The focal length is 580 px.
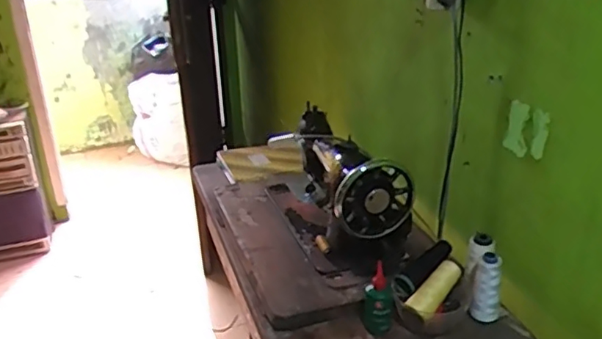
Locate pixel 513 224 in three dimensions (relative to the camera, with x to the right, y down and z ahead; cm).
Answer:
(36.2, 9.3, 98.8)

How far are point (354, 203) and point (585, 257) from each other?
35.3cm

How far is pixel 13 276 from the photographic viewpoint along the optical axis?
2.617m

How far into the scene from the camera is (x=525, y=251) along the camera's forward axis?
0.963 meters

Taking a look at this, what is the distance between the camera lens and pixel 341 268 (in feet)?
3.514

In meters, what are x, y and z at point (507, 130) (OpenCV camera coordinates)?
(0.347, -0.066, 0.974)

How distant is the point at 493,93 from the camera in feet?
3.257

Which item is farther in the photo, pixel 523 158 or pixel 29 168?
pixel 29 168

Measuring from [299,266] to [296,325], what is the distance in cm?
13.5

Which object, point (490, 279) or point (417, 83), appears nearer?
point (490, 279)

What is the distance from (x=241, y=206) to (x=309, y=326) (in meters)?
0.437

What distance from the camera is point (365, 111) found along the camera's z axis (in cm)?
148.7

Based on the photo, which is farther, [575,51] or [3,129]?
[3,129]

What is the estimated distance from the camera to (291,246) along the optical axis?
1098mm

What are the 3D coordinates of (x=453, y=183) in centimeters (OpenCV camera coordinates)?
(29.4, 2.6, 112.2)

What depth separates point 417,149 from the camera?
1.218 meters

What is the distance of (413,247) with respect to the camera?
1.147 metres

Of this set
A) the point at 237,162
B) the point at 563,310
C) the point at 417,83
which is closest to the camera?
the point at 563,310

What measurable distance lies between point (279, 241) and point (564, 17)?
0.626 meters

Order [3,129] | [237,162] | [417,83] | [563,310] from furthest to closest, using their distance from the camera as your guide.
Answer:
[3,129] → [237,162] → [417,83] → [563,310]

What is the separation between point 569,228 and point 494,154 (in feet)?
0.658

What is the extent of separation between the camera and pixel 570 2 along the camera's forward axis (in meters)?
0.809

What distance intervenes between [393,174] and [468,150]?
0.200m
